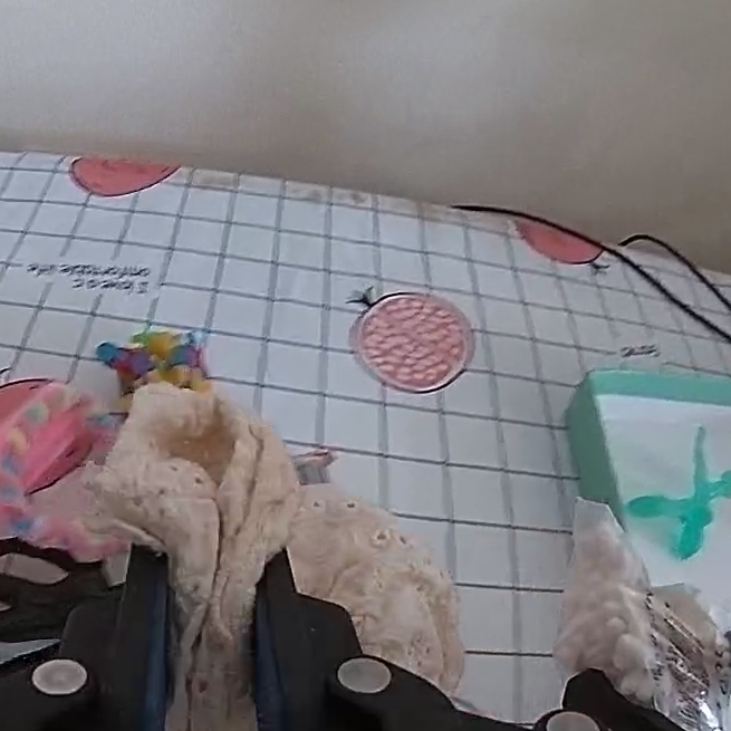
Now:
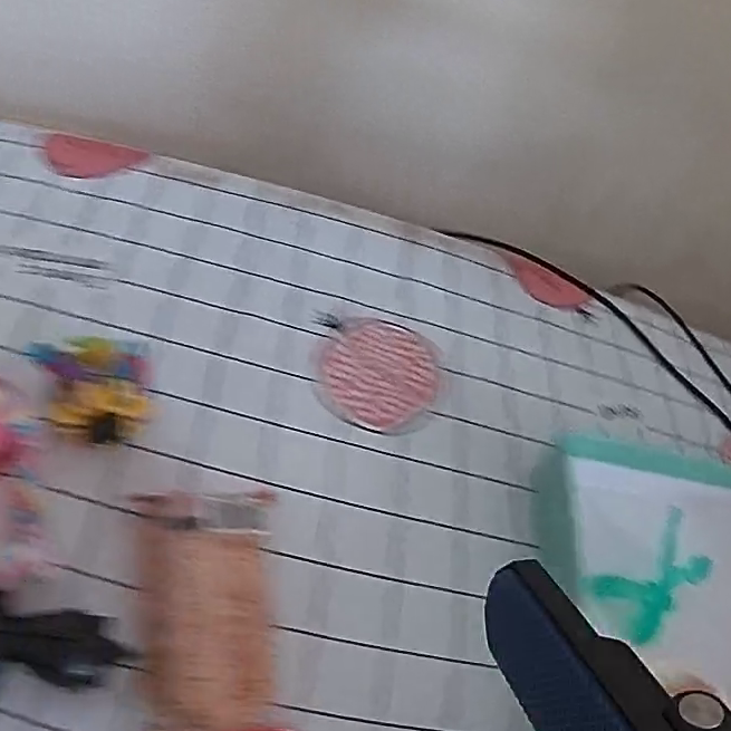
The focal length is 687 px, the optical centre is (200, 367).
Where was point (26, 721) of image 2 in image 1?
hidden
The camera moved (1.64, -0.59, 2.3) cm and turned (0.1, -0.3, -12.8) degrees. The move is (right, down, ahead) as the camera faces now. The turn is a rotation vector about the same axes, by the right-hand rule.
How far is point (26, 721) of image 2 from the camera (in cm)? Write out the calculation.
Match in image 1: hidden, so can't triangulate
Depth by eye ≈ 20.0 cm
